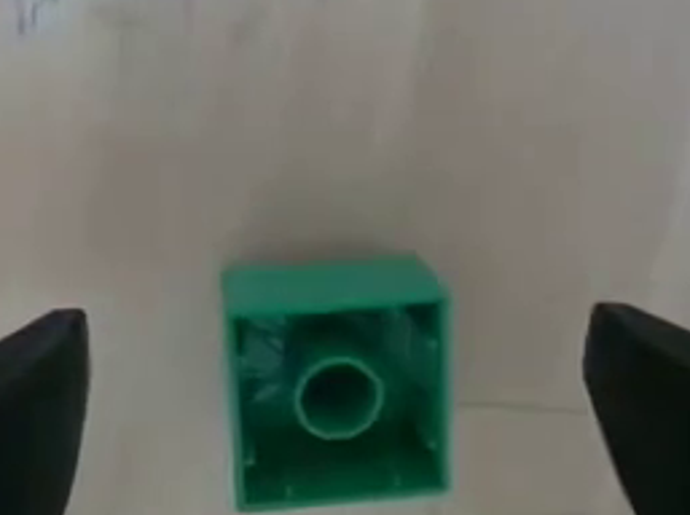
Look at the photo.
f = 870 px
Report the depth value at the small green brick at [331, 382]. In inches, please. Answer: about 5.0 in
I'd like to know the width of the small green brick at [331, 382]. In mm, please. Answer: about 31 mm
